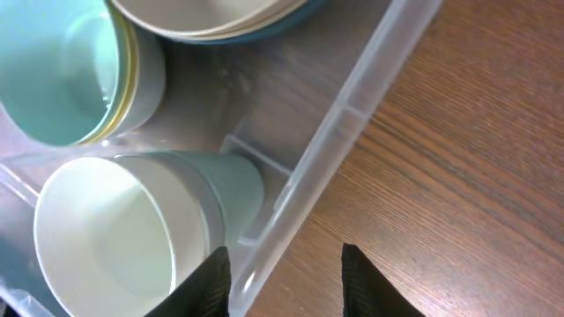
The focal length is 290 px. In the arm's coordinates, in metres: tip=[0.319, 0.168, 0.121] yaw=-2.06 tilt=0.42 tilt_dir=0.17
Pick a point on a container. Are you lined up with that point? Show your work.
Container: pixel (273, 99)
Where the gripper would land: (325, 186)
Error right in the image ≈ -0.041 m
Error up in the image ≈ 0.067 m
Image right, in the arm's axes = (cos(yaw), sin(yaw)) = (cos(-2.06), sin(-2.06)) = (-0.470, -0.883)
Image up, in the arm's axes = (-sin(yaw), cos(yaw)) = (0.883, -0.470)
Move = error right · image right + error up · image up = -0.041 · (-0.470, -0.883) + 0.067 · (0.883, -0.470) = (0.078, 0.005) m
Target = tip + move = (0.319, 0.168) + (0.078, 0.005) = (0.397, 0.173) m
Distance to move = √(0.078² + 0.005²) = 0.078 m
Lined up (within 0.02 m)? 0.078 ≥ 0.02, so no
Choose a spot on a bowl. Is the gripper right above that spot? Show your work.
Bowl: pixel (62, 61)
Where the gripper would land: (325, 186)
Error right in the image ≈ -0.217 m
Error up in the image ≈ 0.100 m
Image right, in the arm's axes = (cos(yaw), sin(yaw)) = (cos(-2.06), sin(-2.06)) = (-0.470, -0.883)
Image up, in the arm's axes = (-sin(yaw), cos(yaw)) = (0.883, -0.470)
Move = error right · image right + error up · image up = -0.217 · (-0.470, -0.883) + 0.100 · (0.883, -0.470) = (0.190, 0.145) m
Target = tip + move = (0.319, 0.168) + (0.190, 0.145) = (0.509, 0.313) m
Distance to move = √(0.190² + 0.145²) = 0.239 m
Lined up (within 0.02 m)? 0.239 ≥ 0.02, so no
